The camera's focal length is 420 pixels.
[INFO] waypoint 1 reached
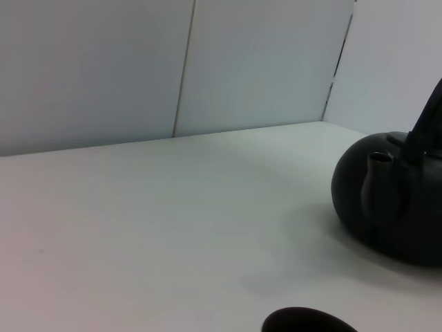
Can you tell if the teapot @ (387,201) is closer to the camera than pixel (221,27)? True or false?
True.
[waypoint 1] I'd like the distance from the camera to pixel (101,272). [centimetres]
25.1 cm.
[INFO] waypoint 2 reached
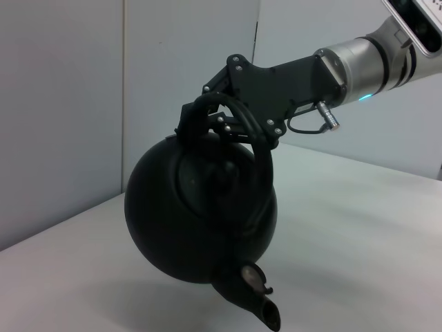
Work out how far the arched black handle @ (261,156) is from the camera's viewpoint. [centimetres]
It's 28.5 cm away.
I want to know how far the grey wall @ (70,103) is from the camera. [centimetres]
Its depth is about 48.8 cm.
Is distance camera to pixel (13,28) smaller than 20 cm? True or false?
False.
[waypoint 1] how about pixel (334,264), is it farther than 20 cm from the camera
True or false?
True.
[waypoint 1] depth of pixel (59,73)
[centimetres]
Estimated at 39.9 cm.
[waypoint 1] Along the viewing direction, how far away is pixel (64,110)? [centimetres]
About 41.7 cm from the camera.
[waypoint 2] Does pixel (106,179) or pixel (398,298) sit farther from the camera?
I think pixel (106,179).
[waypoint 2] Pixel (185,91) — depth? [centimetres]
It's about 68.9 cm away.
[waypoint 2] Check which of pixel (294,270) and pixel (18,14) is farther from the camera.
Pixel (294,270) lies farther out.
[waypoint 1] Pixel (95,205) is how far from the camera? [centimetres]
I'd say 33.0 cm.
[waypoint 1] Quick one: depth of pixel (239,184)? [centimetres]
42.9 cm, roughly.
